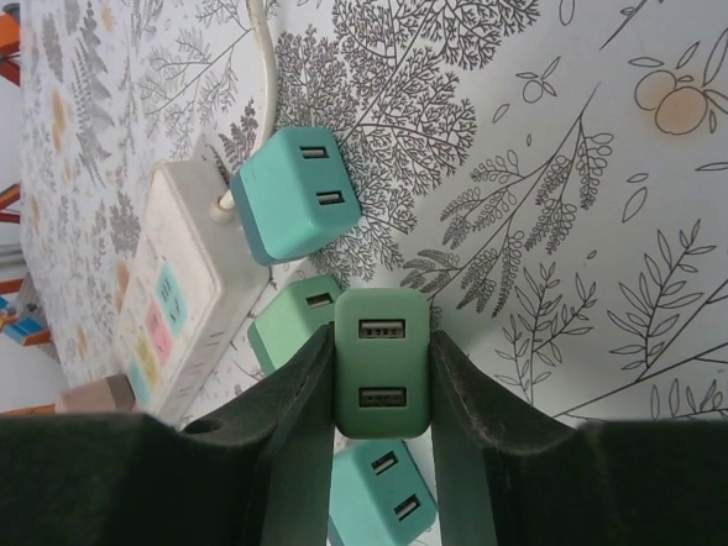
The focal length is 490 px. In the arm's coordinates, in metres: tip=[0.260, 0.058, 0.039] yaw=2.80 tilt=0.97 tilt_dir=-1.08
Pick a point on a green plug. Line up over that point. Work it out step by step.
Green plug: pixel (382, 381)
Spot straight below the gripper: (443, 318)
Error right in the image ≈ 0.016 m, after correcting for the viewing angle (in raw pixels, the point is left of the landing spot)
Error up in the image ≈ -0.002 m
Image right, in the arm's axes = (cos(yaw), sin(yaw)) = (cos(2.80), sin(2.80)) = (-0.942, 0.335)
Image up, in the arm's axes = (-sin(yaw), cos(yaw)) = (-0.335, -0.942)
Move = error right * image right + error up * image up = 0.016 * (-0.942, 0.335) + (-0.002) * (-0.335, -0.942) = (-0.014, 0.007) m
Target = tip + move = (0.260, 0.058) + (-0.014, 0.007) = (0.246, 0.065) m
Distance to move = sqrt((-0.014)^2 + 0.007^2) = 0.016 m
Lined up before the move (within 0.02 m)? 0.016 < 0.02, so yes
